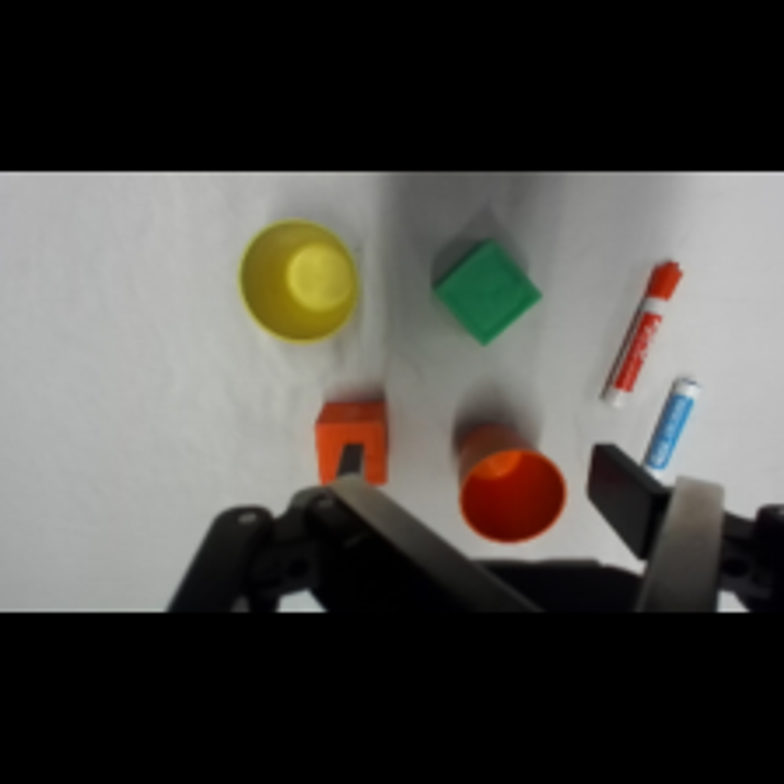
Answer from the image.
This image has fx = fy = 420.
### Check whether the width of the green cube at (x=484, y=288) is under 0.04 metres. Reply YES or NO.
NO

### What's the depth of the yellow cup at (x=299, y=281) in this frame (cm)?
Roughly 35.3 centimetres.

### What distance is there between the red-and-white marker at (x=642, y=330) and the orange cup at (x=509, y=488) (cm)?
They're about 17.5 centimetres apart.

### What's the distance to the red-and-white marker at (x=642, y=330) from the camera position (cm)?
I'd say 35.0 centimetres.

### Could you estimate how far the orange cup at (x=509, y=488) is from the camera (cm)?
It's roughly 38.6 centimetres from the lens.

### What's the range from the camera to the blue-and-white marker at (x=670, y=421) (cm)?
Its depth is about 37.2 centimetres.

